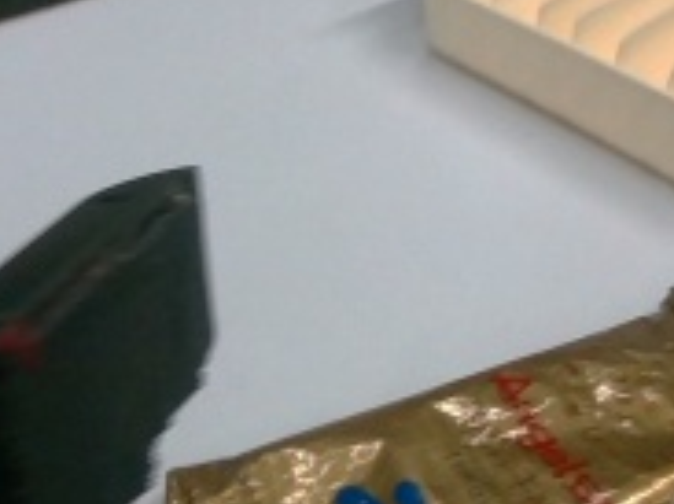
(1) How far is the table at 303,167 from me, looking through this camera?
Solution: 37.3 cm
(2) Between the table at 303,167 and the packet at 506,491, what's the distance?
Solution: 19.4 cm
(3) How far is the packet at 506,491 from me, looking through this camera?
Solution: 22.2 cm
